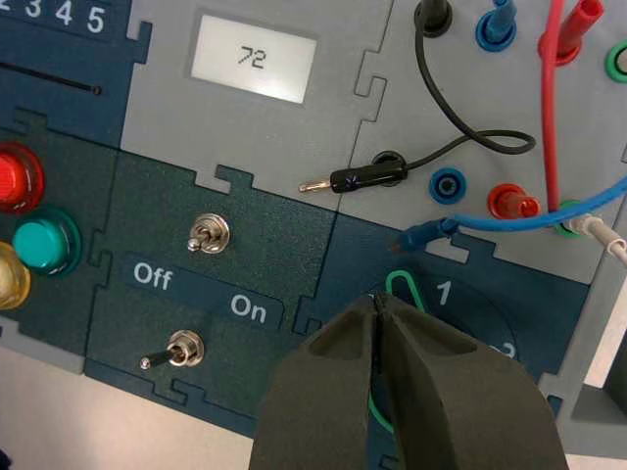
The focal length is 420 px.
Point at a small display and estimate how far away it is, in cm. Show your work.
Location: (250, 58)
Edges: (245, 89), (260, 28)
Apparent span = √((260 − 245)² + (89 − 28)²) = 63 px
Physical span ≈ 2.4 cm
Depth = focal length × physical span ÷ apparent span = 420 × 2.4 ÷ 63 = 16.0 cm
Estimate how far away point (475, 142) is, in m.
0.153
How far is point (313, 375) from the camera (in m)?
0.080
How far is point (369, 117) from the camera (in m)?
0.159
